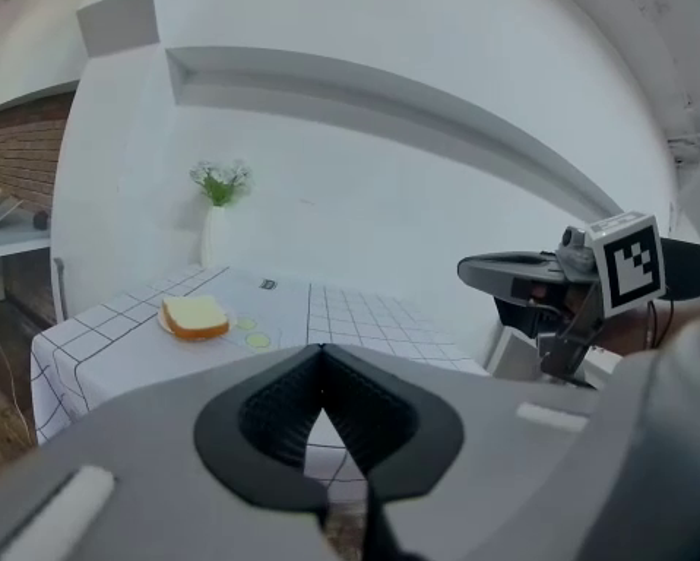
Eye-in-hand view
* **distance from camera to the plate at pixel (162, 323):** 0.320 meters
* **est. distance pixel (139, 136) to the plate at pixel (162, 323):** 0.623 meters
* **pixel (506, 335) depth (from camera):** 0.998 meters
